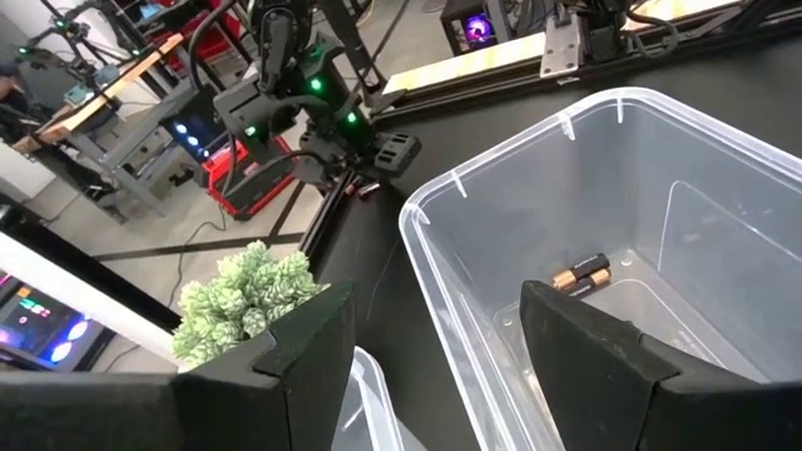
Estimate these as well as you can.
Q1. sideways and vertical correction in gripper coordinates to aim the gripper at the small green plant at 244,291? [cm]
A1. 15.0 cm to the left, 11.6 cm down

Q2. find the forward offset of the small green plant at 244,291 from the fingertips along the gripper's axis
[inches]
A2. Approximately 8.5 in

